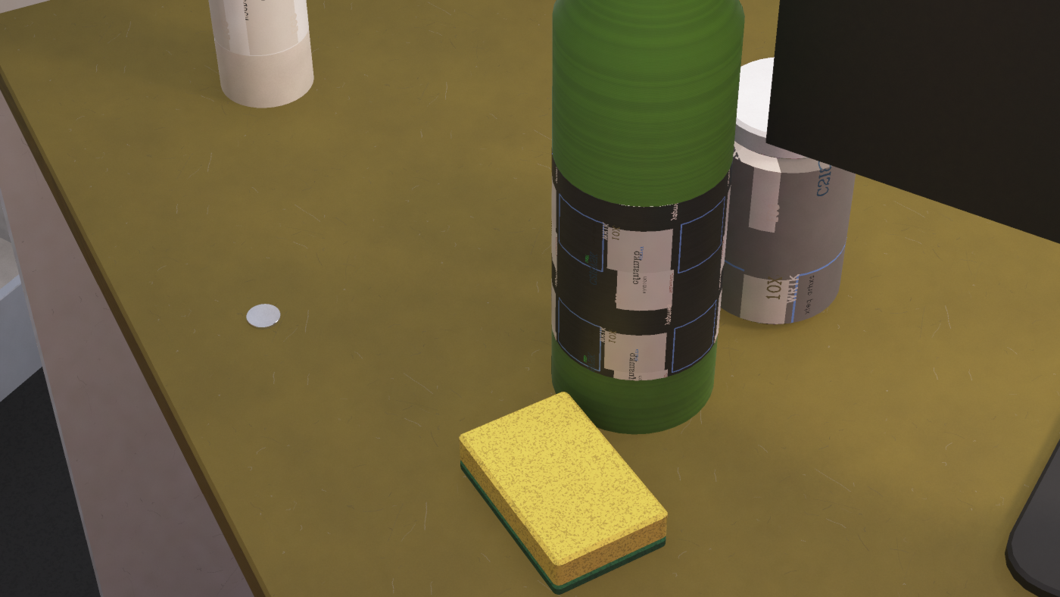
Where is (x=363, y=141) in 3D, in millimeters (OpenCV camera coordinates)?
(-103, -98, 1175)

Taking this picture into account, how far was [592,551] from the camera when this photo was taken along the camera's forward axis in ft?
2.965

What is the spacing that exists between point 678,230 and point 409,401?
0.195 metres

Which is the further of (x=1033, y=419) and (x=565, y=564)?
(x=1033, y=419)

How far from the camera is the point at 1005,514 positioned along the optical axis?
949 millimetres

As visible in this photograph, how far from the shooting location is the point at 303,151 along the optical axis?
116.8cm

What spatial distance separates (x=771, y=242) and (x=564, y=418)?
148 mm

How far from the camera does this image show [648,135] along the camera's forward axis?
85.7cm

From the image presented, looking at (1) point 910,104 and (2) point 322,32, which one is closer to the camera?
(1) point 910,104

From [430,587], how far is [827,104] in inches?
11.84

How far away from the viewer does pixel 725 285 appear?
40.93 inches

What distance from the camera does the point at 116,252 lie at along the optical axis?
109.9cm

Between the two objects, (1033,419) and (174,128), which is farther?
(174,128)

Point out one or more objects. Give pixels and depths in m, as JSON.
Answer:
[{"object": "sponge", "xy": [562, 492], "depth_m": 0.928}]

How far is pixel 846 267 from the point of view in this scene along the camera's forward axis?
3.564 feet

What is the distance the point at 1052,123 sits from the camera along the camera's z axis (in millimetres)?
841

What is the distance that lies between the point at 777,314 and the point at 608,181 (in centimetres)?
19.7

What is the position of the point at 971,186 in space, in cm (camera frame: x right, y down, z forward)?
(20.7, -5.2, 88.5)
